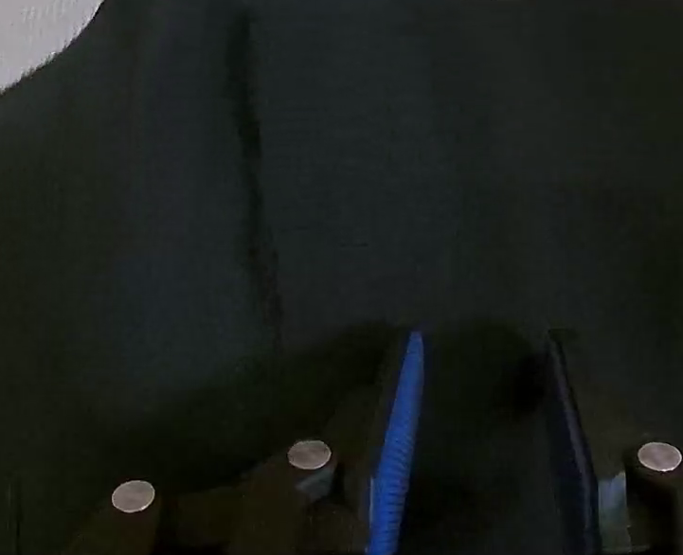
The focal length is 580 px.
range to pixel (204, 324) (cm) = 13.0
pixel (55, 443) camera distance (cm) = 12.0
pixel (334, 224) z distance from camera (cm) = 13.8
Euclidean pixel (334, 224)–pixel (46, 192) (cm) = 7.6
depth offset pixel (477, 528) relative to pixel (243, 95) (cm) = -2.7
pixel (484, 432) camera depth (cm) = 12.4
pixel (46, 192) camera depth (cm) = 13.7
